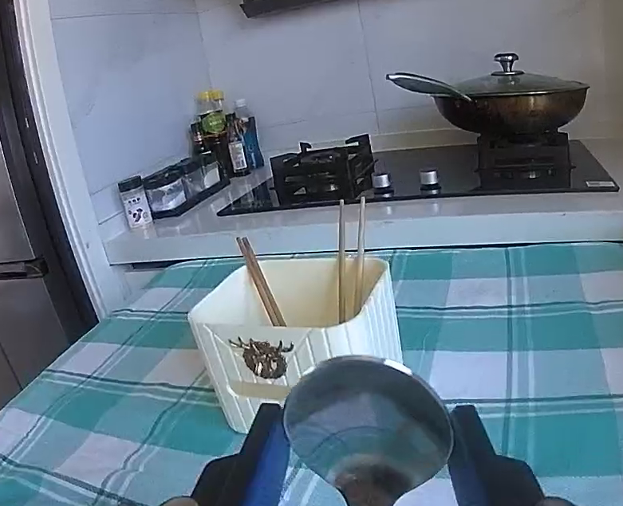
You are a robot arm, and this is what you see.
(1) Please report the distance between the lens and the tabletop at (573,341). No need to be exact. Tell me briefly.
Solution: I'd say 0.45 metres.
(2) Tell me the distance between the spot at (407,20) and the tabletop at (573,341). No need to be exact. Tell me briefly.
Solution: ~0.96 metres
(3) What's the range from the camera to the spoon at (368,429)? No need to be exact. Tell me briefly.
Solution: Roughly 0.10 metres from the viewpoint.
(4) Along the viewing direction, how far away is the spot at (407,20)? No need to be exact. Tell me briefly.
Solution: The camera is 1.13 metres from the spot at (407,20).
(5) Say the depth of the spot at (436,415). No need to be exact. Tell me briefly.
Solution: 0.10 metres from the camera.
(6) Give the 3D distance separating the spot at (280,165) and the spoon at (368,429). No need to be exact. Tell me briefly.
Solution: Approximately 0.97 metres.
